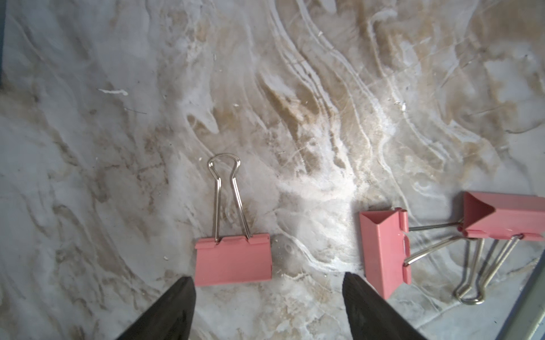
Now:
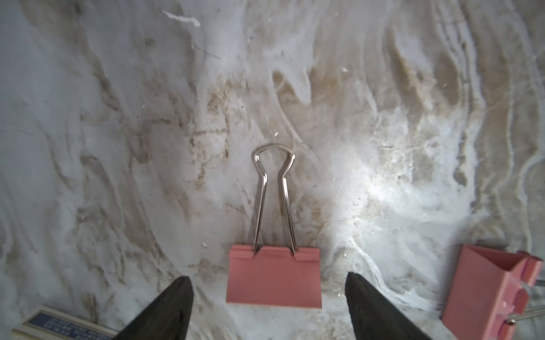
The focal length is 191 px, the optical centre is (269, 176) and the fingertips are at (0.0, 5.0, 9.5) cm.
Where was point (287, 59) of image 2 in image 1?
[195, 105]
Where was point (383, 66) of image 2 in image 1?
[261, 98]
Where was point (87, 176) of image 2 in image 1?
[60, 222]
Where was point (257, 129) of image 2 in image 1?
[185, 158]
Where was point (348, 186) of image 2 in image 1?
[262, 186]
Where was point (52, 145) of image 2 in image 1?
[28, 202]
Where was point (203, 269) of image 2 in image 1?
[169, 280]
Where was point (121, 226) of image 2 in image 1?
[94, 258]
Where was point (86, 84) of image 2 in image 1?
[49, 150]
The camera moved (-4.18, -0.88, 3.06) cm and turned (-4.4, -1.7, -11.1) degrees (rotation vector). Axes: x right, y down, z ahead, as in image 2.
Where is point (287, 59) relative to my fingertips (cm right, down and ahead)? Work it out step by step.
Same point in image 1: (195, 105)
Lens distortion: small
With the camera's turn undone = (195, 105) rotated by (4.4, 1.7, 11.1) degrees = (216, 76)
Disparity in x = 216 - 287 = -71 px
Pixels from centre = 216 - 269 = -53 px
Depth = (focal length * move right - pixels from centre * move ahead) / disparity = (191 * (-4.18) - (-53) * 3.06) / (-71) = (-798.38 - (-162.18)) / (-71) = -636.2 / (-71) = 9.0 cm
Right of the camera: about 0.9 cm
Down from the camera: about -5.2 cm
From the fingertips = (right, down, depth) - fingertips = (0.9, -5.2, 9.0) - (0.0, 5.0, 9.5) = (0.9, -10.2, -0.5) cm
Between the fingers? no
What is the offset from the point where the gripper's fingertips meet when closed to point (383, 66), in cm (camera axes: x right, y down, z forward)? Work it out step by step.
Same point in image 1: (261, 98)
Lens distortion: small
With the camera's turn undone = (261, 98) rotated by (4.4, 1.7, 11.1) degrees = (284, 81)
Disparity in x = 284 - 383 = -99 px
Pixels from centre = 284 - 269 = 15 px
Depth = (focal length * move right - pixels from centre * move ahead) / disparity = (191 * (-4.18) - 15 * 3.06) / (-99) = (-798.38 - 45.9) / (-99) = -844.28 / (-99) = 8.5 cm
Right of the camera: about 5.1 cm
Down from the camera: about -4.6 cm
From the fingertips = (right, down, depth) - fingertips = (5.1, -4.6, 8.5) - (0.0, 5.0, 9.5) = (5.1, -9.6, -1.0) cm
Between the fingers? no
